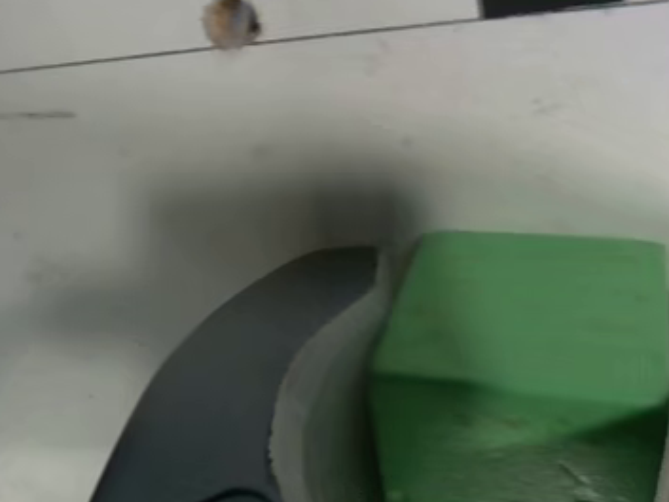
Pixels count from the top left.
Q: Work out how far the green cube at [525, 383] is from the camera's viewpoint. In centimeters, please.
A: 9.8 centimeters.
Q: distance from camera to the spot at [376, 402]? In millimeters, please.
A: 105 millimeters.
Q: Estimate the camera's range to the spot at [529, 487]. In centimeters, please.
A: 10.5 centimeters.
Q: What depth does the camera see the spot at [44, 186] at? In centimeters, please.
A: 16.1 centimeters.
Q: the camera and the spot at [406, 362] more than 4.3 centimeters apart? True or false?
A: True.
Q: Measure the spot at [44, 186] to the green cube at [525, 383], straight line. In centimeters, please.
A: 11.1 centimeters.
